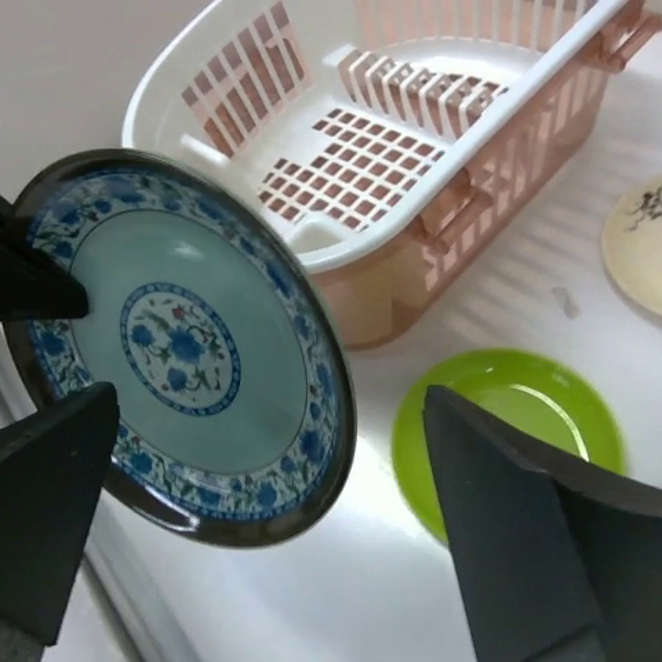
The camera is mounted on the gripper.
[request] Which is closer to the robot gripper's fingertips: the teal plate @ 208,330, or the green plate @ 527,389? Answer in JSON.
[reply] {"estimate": "teal plate"}
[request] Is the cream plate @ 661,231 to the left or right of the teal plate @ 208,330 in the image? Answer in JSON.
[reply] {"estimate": "right"}
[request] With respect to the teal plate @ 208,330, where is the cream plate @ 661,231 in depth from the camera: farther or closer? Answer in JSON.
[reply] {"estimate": "farther"}
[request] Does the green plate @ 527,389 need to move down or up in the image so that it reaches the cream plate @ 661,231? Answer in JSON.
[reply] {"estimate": "up"}
